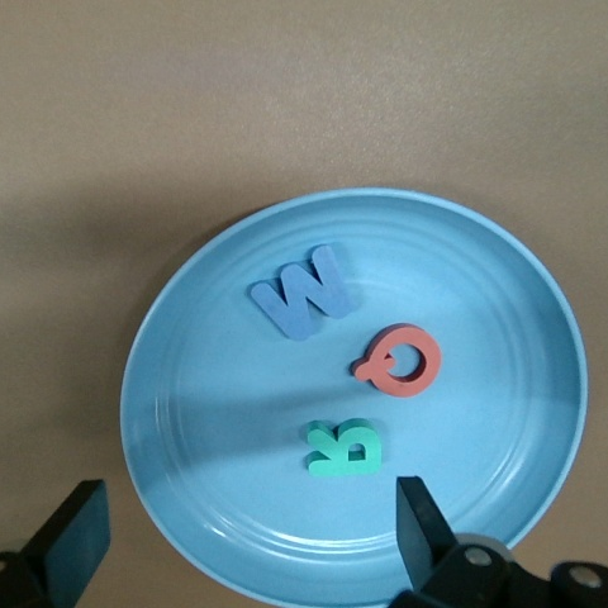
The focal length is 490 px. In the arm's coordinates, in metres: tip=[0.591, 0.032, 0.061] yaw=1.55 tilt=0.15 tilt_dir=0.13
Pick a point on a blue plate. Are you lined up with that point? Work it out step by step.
Blue plate: at (222, 393)
Where the gripper would land: (257, 402)
Error right in the picture ≈ -0.015 m
Error up in the picture ≈ 0.005 m
Picture right, in the arm's axes = (cos(yaw), sin(yaw)) = (cos(1.55), sin(1.55)) = (0.021, 1.000)
Picture up, in the arm's axes = (-sin(yaw), cos(yaw)) = (-1.000, 0.021)
Move = error right × picture right + error up × picture up = -0.015 × (0.021, 1.000) + 0.005 × (-1.000, 0.021) = (-0.005, -0.015) m
Target = tip + move = (0.591, 0.032) + (-0.005, -0.015) = (0.586, 0.017) m
Length of the move = √((-0.005)² + (-0.015)²) = 0.016 m
Lined up (within 0.02 m)? 0.016 < 0.02, so yes
